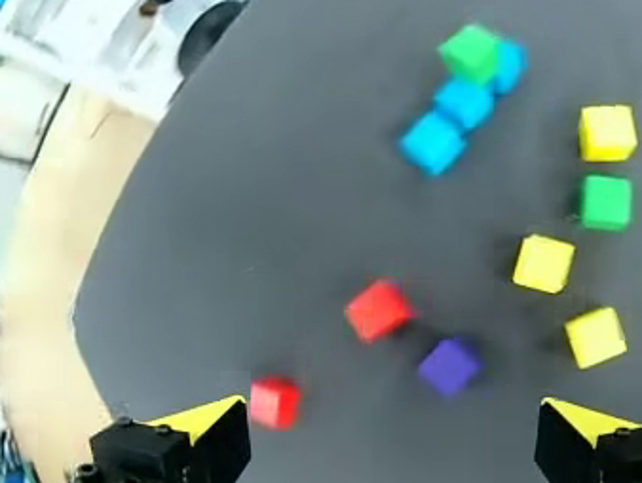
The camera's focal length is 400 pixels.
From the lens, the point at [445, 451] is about 0.260 metres away.
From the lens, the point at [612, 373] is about 0.209 metres away.
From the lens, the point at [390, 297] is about 0.274 metres away.
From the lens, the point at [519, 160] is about 0.266 metres away.
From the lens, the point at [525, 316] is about 0.248 metres away.
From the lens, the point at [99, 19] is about 1.124 metres away.
